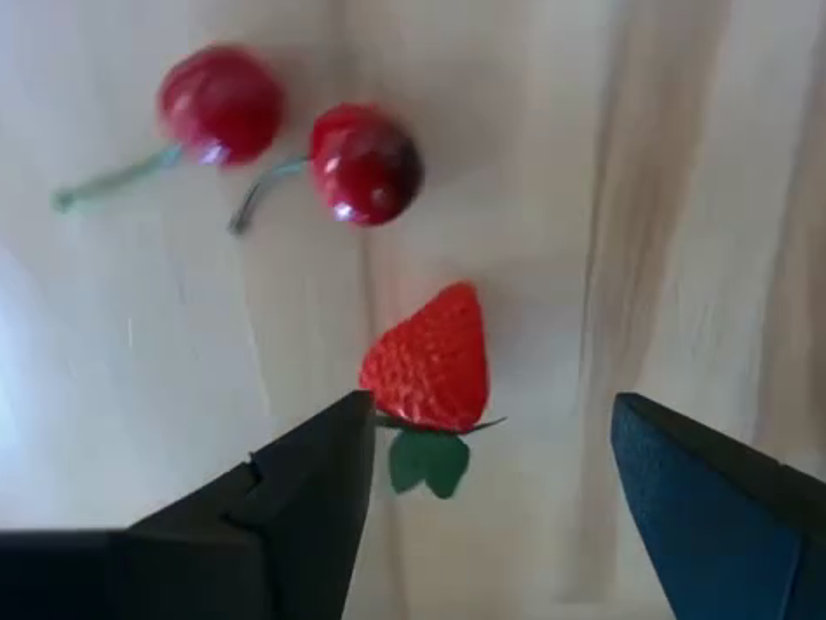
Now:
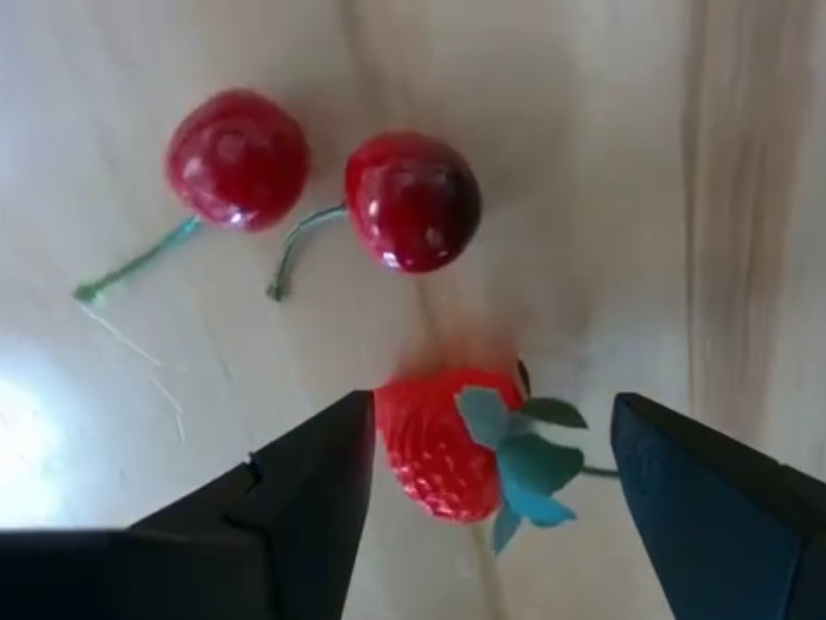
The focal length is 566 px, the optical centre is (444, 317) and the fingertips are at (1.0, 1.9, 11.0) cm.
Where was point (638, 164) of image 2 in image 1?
[560, 161]
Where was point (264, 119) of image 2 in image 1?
[249, 74]
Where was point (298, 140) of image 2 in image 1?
[277, 95]
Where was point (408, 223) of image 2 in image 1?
[359, 184]
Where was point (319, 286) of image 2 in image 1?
[277, 225]
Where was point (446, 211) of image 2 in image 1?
[393, 178]
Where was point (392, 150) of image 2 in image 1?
[354, 120]
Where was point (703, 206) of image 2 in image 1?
[607, 208]
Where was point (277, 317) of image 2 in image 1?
[236, 249]
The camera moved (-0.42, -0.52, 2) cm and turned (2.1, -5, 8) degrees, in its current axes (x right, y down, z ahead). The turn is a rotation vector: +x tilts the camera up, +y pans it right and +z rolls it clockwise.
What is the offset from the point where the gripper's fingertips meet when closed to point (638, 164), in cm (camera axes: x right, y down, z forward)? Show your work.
In image 1: (560, 161)
Lens distortion: small
Corrected for the turn = (560, 161) rotated by (-2.1, 5, -8) degrees = (589, 162)
Parallax in x = 589 − 638 = -49 px
Pixels from centre = 589 − 444 = 145 px
Depth = (focal length × move right − pixels from centre × move ahead) ÷ parallax = (566 × (-0.42) − 145 × 2) ÷ (-49) = (-237.72 − 290) ÷ (-49) = -527.72 ÷ (-49) = 10.8 cm
Right of the camera = (x − centre x) × depth ÷ focal length = (638 − 444) × 10.8 ÷ 566 = 3.7 cm
Down from the camera = (y − centre y) × depth ÷ focal length = (164 − 317) × 10.8 ÷ 566 = -2.9 cm
From the fingertips = (right, down, depth) − fingertips = (3.7, -2.9, 10.8) − (1.0, 1.9, 11.0) = (2.7, -4.8, -0.2) cm
Between the fingers? no
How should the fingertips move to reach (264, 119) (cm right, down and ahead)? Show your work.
In image 1: (249, 74)
Lens distortion: small, but the point shifts too little to triangulate reliably
Estimated depth ≈ 9.0 cm
Right of the camera = (x − centre x) × depth ÷ focal length = (264 − 444) × 9.0 ÷ 566 = -2.9 cm
Down from the camera = (y − centre y) × depth ÷ focal length = (119 − 317) × 9.0 ÷ 566 = -3.1 cm
From the fingertips = (right, down, depth) − fingertips = (-2.9, -3.1, 9.0) − (1.0, 1.9, 11.0) = (-3.9, -5.0, -2.0) cm
Between the fingers? no
